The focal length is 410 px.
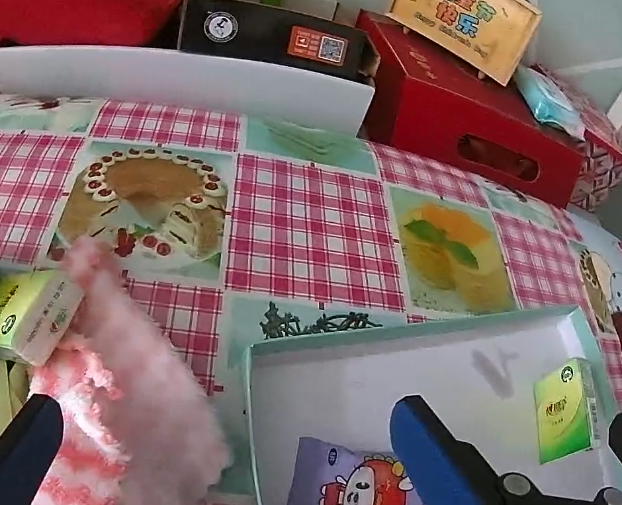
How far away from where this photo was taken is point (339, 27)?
360 millimetres

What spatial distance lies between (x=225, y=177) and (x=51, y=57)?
24.1cm

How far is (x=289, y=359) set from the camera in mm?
218

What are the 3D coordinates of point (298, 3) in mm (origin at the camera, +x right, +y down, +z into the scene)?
(1, -401, 570)

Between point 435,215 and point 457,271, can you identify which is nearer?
point 457,271

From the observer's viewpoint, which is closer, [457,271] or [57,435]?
[57,435]

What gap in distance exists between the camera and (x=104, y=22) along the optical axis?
1.007 feet

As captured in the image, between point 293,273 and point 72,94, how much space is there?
30.4 centimetres

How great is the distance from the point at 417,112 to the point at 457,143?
0.07 m

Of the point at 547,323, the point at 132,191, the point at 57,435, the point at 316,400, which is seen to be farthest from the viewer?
the point at 547,323

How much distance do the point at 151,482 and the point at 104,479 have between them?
2.2cm

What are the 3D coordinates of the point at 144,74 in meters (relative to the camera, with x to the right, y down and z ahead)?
(-0.153, -0.178, 0.346)

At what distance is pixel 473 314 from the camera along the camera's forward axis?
11.47 inches

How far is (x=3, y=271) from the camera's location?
0.661 ft

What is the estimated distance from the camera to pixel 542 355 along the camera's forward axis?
0.28 m

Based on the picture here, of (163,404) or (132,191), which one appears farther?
(132,191)

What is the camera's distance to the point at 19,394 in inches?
6.05

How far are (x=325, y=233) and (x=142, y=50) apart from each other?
0.25 metres

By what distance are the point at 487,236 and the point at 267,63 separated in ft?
0.84

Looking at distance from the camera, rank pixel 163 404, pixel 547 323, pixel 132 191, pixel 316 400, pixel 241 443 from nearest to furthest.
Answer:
1. pixel 163 404
2. pixel 241 443
3. pixel 316 400
4. pixel 132 191
5. pixel 547 323

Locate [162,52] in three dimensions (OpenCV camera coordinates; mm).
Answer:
(-131, -194, 335)

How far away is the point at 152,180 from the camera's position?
0.27 metres

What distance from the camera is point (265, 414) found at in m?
0.20
